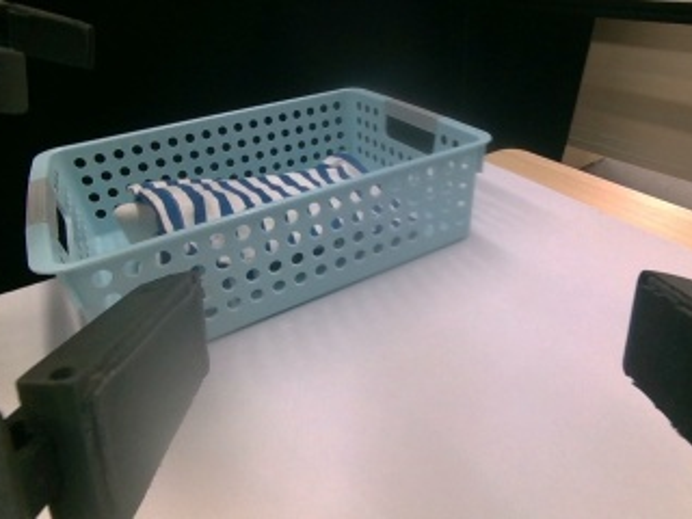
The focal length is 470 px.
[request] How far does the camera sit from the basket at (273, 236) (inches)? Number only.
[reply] 11.1
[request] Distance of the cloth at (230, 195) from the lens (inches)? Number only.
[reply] 13.3
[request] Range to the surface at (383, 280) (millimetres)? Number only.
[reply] 339
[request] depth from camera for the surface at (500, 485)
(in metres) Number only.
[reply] 0.204
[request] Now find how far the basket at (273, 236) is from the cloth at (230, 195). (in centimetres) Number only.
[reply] 7.4
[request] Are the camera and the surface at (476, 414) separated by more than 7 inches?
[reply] Yes
